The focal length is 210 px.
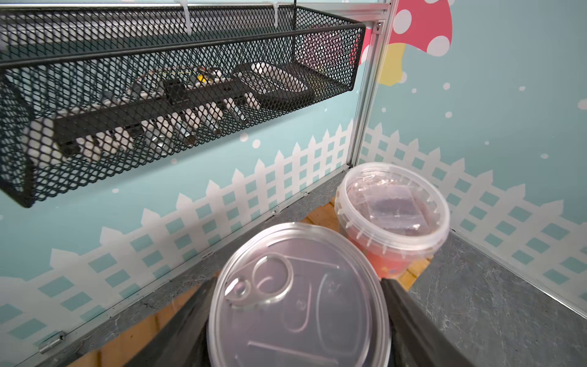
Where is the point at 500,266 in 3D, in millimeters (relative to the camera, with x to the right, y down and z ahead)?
(474, 193, 475)

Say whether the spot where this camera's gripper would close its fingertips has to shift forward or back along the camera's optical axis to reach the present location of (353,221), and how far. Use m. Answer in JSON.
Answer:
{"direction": "forward", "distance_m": 0.027}

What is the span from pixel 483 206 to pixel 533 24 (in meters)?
0.371

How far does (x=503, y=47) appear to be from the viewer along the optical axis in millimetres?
406

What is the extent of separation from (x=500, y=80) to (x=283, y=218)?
56.2 centimetres

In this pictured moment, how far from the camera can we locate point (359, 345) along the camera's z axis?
7.9 centimetres

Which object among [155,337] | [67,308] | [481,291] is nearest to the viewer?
[155,337]

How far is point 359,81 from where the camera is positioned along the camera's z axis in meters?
0.624

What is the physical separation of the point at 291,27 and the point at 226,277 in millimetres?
397

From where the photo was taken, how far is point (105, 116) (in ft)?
0.592

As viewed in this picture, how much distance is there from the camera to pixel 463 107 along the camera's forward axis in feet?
1.604

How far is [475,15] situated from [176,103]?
0.586 m

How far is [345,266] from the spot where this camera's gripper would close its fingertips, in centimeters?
2.6

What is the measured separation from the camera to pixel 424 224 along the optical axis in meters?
0.118

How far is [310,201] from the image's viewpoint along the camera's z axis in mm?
619

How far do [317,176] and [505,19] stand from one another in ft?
1.769

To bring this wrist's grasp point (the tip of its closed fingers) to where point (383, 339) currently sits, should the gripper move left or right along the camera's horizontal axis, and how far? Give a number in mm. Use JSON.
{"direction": "right", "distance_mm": 33}

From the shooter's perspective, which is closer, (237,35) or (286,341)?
(286,341)

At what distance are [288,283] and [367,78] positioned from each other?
65.9 centimetres

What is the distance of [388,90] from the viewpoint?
61.1 cm

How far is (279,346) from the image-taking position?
7.8cm

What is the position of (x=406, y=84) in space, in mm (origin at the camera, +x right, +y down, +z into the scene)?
(305, -242, 566)

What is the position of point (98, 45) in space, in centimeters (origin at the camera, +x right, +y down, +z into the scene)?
(-21.4, -13.4, 22.1)

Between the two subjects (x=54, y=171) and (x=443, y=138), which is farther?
(x=443, y=138)

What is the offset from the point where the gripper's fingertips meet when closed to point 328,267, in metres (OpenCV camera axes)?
(0.015, -0.010, 0.004)

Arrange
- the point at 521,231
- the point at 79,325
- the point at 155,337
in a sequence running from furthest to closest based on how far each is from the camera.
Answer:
1. the point at 521,231
2. the point at 79,325
3. the point at 155,337

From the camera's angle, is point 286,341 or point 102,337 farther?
point 102,337
